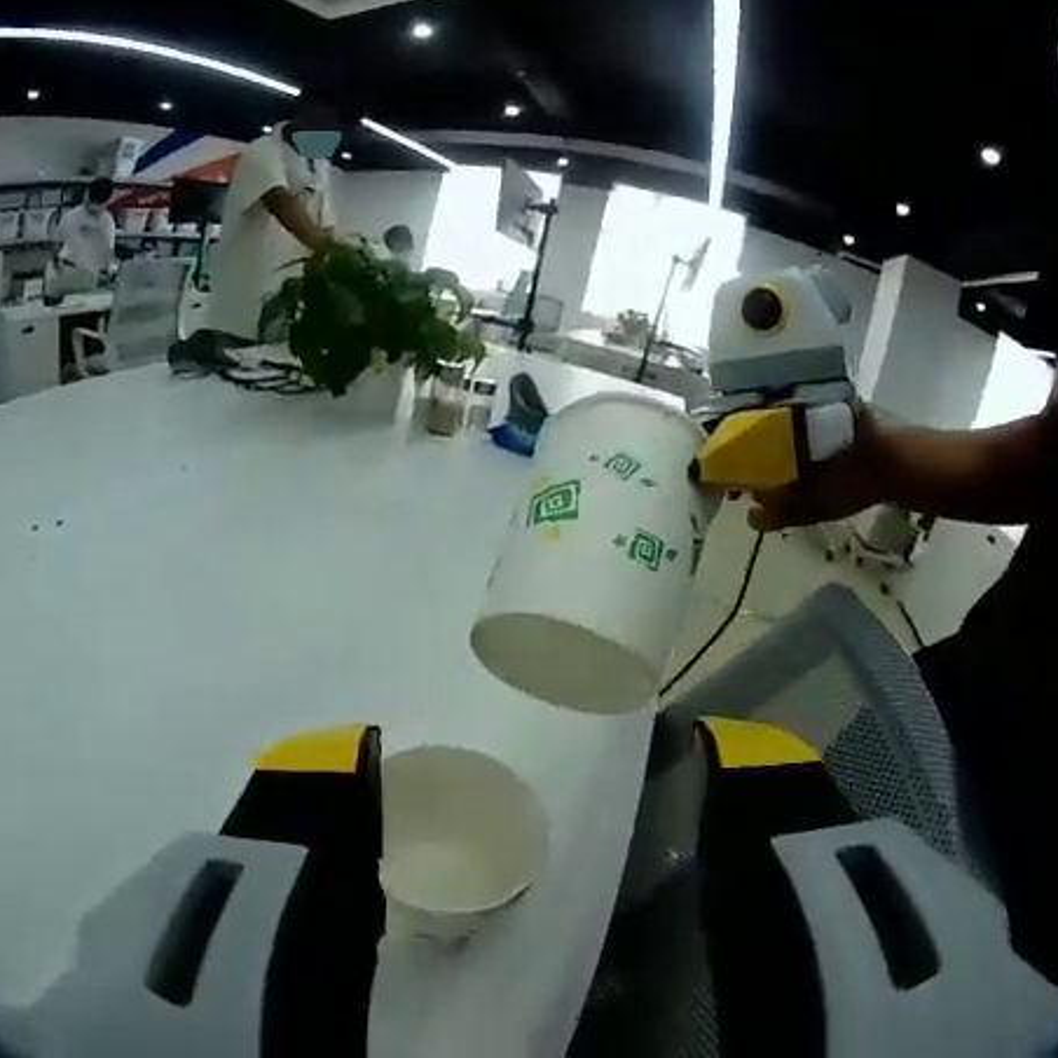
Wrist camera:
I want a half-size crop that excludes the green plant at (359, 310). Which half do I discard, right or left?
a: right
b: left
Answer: b
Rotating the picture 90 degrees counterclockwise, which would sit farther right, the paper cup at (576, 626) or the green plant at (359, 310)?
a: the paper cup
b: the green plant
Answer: a
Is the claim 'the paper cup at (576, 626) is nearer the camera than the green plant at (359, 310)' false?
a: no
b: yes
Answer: a
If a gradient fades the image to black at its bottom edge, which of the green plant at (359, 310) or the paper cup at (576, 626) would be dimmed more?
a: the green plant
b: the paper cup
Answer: b
